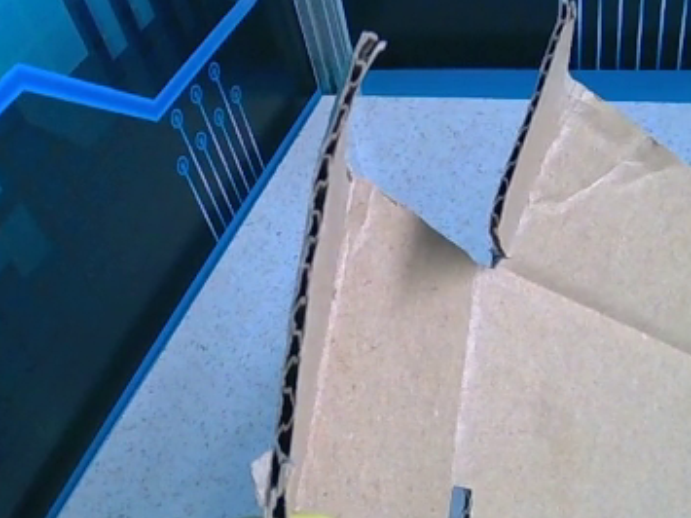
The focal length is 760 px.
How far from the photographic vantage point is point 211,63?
0.705m

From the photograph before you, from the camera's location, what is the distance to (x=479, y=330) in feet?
0.569

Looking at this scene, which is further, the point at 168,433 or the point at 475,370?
the point at 168,433

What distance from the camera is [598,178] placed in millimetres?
193

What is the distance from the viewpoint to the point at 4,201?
50.0 cm

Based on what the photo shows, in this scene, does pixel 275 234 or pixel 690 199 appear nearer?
pixel 690 199

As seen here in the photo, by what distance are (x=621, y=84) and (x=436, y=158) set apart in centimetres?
19.9

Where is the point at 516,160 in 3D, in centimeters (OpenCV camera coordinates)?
(3.7, -2.2, 17.3)

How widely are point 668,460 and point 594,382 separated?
0.135ft

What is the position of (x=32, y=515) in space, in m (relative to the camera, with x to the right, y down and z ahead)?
(-0.238, 0.195, 0.549)

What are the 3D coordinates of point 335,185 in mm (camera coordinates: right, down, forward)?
(-2, -10, 111)

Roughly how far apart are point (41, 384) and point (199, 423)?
4.86 inches

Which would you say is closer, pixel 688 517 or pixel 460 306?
pixel 460 306

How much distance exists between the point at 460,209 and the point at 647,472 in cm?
49.2

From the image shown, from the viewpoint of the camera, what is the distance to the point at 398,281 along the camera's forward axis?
0.146 metres

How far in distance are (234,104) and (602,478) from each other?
61.3 centimetres

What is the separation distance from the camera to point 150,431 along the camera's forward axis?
0.585m

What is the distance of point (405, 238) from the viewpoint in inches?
5.78

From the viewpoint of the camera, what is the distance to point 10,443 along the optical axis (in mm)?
523

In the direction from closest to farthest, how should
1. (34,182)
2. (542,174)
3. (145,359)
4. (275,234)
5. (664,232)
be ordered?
1. (542,174)
2. (664,232)
3. (34,182)
4. (145,359)
5. (275,234)

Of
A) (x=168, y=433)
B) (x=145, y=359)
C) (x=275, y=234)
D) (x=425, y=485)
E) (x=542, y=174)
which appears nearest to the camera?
(x=425, y=485)

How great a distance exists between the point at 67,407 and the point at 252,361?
5.96 inches

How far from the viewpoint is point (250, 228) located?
73.5 cm
